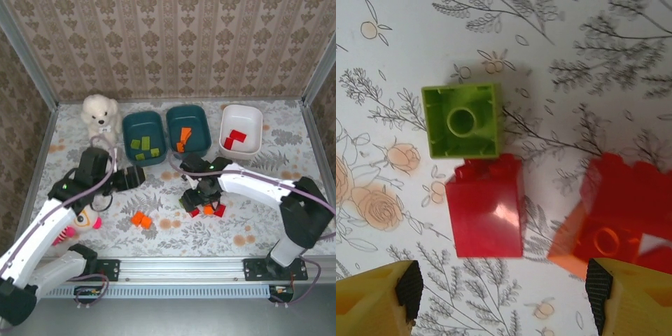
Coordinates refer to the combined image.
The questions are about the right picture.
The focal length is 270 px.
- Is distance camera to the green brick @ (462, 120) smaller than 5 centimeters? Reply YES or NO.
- NO
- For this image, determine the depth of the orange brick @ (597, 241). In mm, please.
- Maybe 127 millimeters.
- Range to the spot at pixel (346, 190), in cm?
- It's about 16.3 centimeters away.
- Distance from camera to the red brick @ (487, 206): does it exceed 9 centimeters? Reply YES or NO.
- YES
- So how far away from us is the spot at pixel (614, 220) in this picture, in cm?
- Depth: 11.3 centimeters.
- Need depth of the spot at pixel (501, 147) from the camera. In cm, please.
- I'd estimate 12.4 centimeters.
